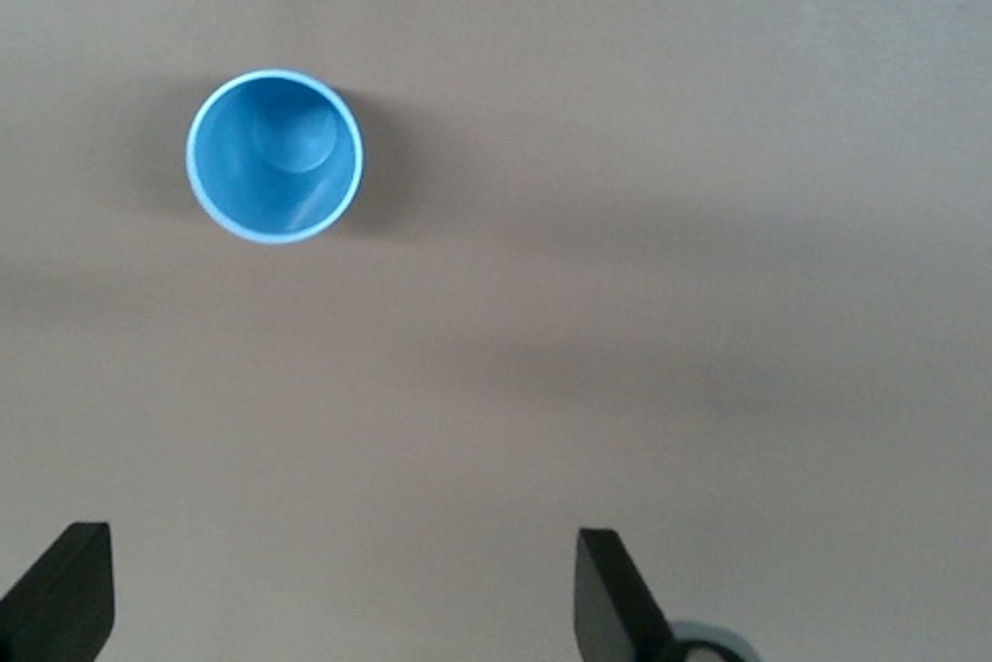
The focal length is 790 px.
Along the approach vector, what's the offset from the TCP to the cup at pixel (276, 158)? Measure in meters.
Approximately 0.311 m.
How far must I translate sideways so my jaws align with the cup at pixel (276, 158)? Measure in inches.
Left 2.4 in.
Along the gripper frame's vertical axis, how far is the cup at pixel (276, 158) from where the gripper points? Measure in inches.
Up 3.2 in.
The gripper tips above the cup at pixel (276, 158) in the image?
No.
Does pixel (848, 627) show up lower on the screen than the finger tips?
Yes.
